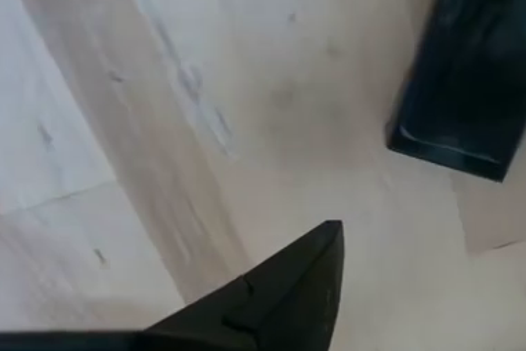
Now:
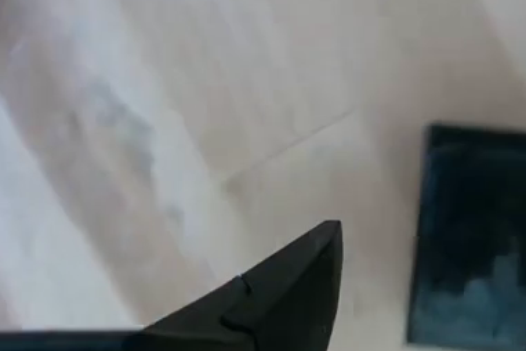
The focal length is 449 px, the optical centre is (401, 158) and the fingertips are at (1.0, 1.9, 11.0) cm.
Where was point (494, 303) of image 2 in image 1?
[483, 127]
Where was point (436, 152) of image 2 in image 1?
out of view
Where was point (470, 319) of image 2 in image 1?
[453, 138]
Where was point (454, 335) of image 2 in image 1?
[435, 151]
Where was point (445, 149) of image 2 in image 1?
out of view
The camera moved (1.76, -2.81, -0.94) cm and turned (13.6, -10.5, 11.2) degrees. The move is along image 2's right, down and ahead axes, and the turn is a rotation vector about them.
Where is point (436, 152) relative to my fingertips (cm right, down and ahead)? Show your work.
Same point in image 1: out of view, so can't triangulate
Depth ≈ 11.9 cm
Right of the camera = (x − centre x) × depth / focal length = (436 − 401) × 11.9 / 449 = 0.9 cm
Down from the camera = (y − centre y) × depth / focal length = (152 − 158) × 11.9 / 449 = -0.2 cm
Offset = (right, down, depth) − fingertips = (0.9, -0.2, 11.9) − (1.0, 1.9, 11.0) = (-0.1, -2.1, 0.9) cm
Between the fingers? no
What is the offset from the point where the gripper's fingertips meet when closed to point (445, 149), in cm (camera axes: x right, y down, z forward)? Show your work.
Same point in image 1: out of view, so can't triangulate
Depth ≈ 11.8 cm
Right of the camera = (x − centre x) × depth / focal length = (445 − 401) × 11.8 / 449 = 1.2 cm
Down from the camera = (y − centre y) × depth / focal length = (149 − 158) × 11.8 / 449 = -0.2 cm
Offset = (right, down, depth) − fingertips = (1.2, -0.2, 11.8) − (1.0, 1.9, 11.0) = (0.2, -2.1, 0.8) cm
Between the fingers? no
